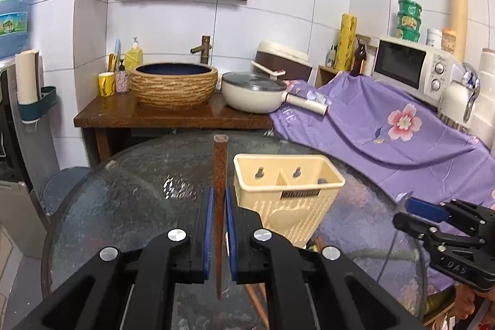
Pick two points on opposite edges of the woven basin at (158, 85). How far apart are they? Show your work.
Physical size ≈ 34.5 cm
Opposite edges: (130, 86), (215, 86)
Size in the image = 215 - 130 = 85 px
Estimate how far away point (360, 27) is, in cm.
107.1
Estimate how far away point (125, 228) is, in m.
0.34
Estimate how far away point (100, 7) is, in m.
0.84
